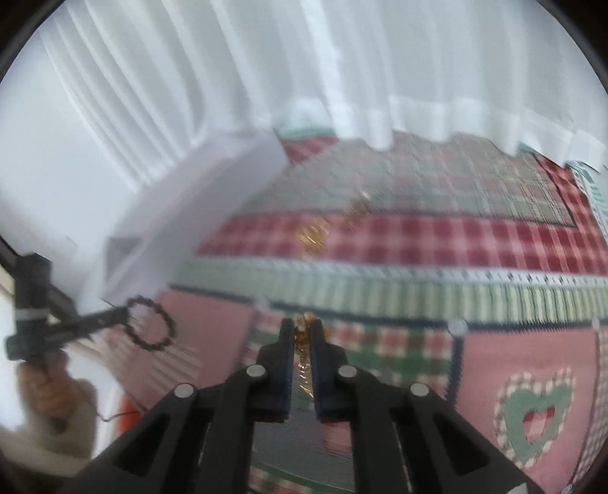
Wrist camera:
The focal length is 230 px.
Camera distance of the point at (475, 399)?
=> 14.9 cm
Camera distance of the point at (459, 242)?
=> 25.2 cm
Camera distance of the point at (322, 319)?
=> 27.0 cm
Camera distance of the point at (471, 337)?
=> 18.7 cm
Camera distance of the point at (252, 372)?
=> 7.7 cm
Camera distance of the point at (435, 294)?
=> 23.1 cm
